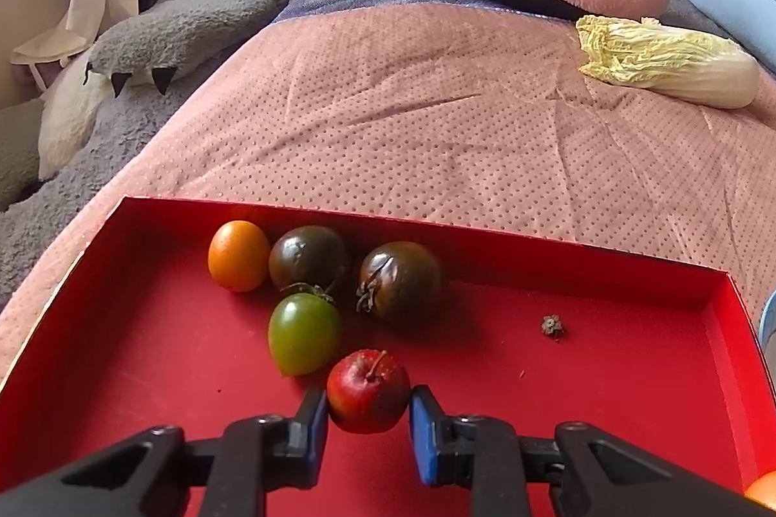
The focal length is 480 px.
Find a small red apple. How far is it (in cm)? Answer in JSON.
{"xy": [369, 386], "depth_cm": 14.1}
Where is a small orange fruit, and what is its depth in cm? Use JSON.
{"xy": [237, 255], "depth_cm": 21.0}
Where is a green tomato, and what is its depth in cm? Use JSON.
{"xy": [305, 328], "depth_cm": 18.5}
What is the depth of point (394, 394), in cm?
14.2
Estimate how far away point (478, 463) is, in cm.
8.5
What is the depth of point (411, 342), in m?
0.21
